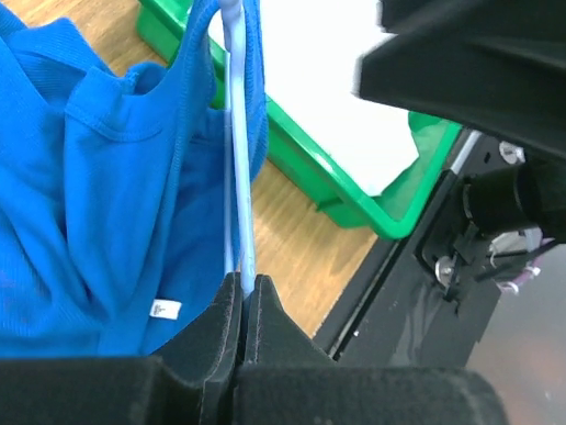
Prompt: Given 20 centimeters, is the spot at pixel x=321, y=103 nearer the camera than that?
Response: No.

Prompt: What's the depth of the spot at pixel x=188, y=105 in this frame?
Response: 18.0 centimeters.

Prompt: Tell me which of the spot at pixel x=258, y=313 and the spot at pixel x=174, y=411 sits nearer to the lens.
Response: The spot at pixel x=174, y=411.

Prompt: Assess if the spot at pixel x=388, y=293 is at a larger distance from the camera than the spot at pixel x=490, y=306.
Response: No.

